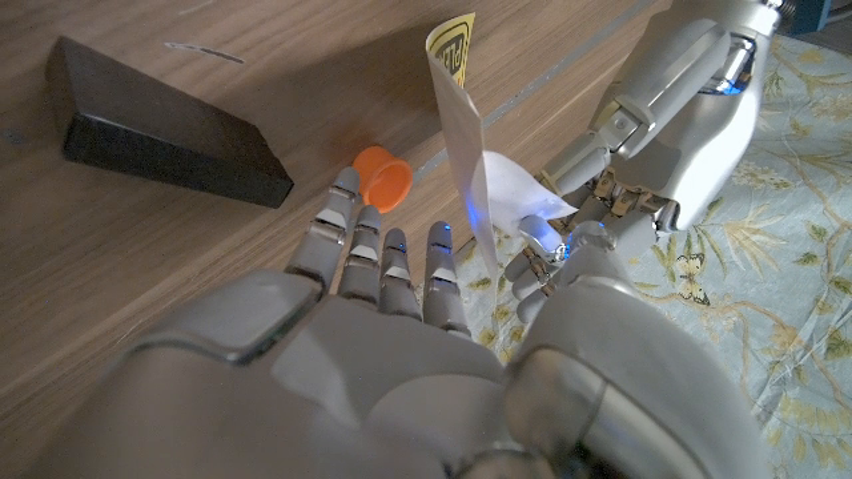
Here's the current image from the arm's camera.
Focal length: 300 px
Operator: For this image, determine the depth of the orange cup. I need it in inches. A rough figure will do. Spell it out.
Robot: eleven inches
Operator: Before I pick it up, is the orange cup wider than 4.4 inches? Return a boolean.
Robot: false
